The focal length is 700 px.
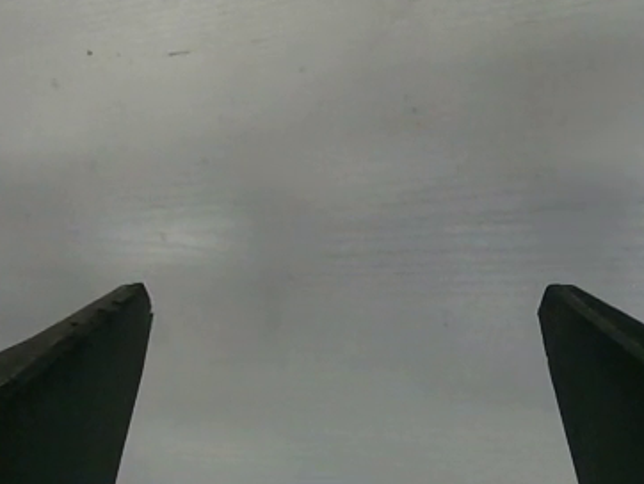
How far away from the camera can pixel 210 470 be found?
332mm

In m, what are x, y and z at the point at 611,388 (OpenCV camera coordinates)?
(0.046, 0.023, 0.112)

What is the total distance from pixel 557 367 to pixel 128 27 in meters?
0.217

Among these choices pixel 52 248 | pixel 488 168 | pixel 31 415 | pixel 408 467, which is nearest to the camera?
pixel 31 415

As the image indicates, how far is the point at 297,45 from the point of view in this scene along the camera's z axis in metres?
0.256

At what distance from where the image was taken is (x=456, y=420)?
0.280m

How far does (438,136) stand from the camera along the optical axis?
9.77 inches

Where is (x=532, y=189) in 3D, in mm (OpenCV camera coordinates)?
(74, -19, 242)

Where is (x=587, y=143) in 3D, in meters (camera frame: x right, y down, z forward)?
(0.090, -0.033, 0.231)

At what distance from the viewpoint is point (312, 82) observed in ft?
0.849

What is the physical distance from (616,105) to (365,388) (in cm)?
14.7

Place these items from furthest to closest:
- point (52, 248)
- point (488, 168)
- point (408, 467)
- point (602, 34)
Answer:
point (52, 248), point (408, 467), point (488, 168), point (602, 34)

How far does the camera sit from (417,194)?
0.258m

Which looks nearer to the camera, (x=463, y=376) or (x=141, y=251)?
(x=463, y=376)

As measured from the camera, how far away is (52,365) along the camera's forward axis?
0.106 metres

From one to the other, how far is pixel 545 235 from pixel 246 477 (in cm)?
17.6

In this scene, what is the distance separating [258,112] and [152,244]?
0.258ft

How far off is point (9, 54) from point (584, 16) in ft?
0.774

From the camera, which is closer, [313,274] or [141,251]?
[313,274]

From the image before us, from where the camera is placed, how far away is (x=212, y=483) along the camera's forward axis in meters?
0.334

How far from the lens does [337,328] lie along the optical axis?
0.287 meters

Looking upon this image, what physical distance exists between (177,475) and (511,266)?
0.191 meters

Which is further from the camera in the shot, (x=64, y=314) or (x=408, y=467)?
(x=64, y=314)
